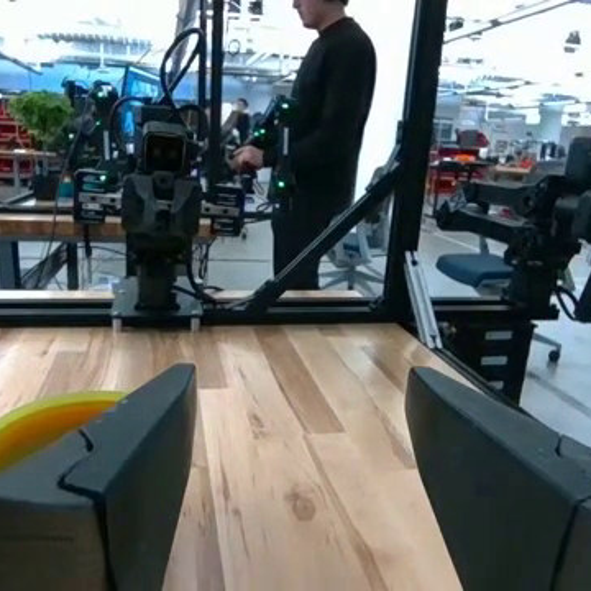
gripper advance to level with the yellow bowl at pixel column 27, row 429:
180 millimetres
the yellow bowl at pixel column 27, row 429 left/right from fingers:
155 millimetres left
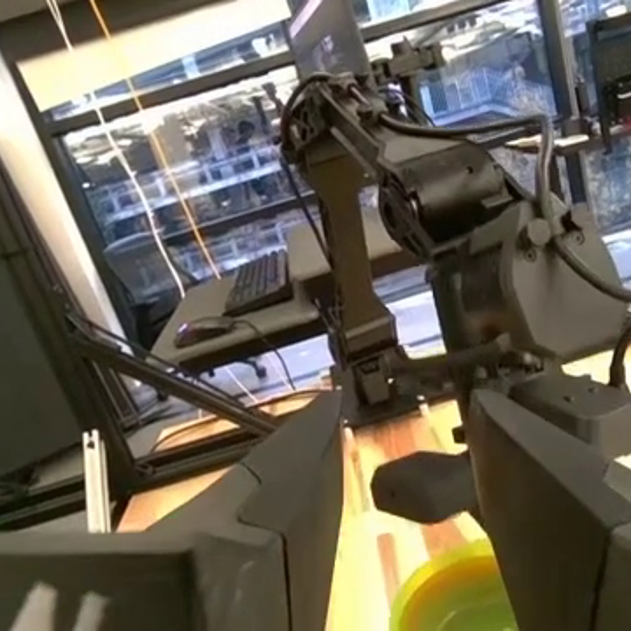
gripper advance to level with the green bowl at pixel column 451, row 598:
202 millimetres
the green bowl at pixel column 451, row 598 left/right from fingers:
53 millimetres right
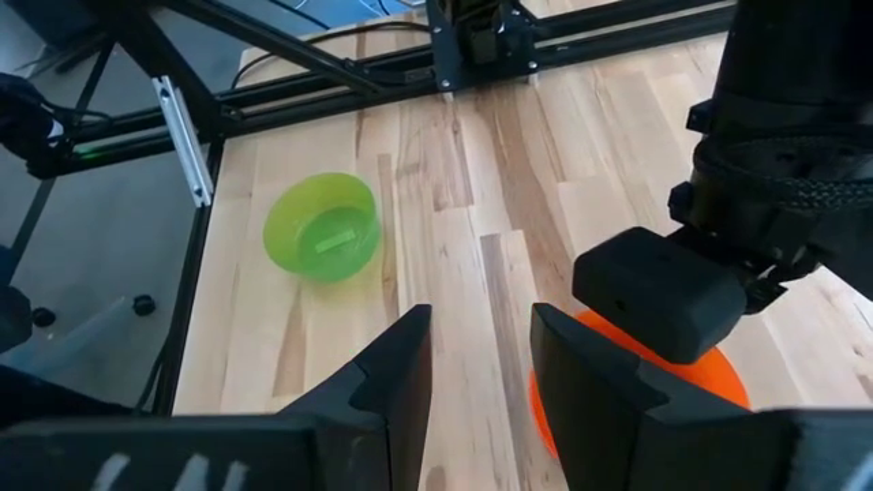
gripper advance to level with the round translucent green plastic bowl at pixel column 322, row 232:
364 millimetres
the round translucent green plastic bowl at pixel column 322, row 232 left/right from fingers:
145 millimetres left
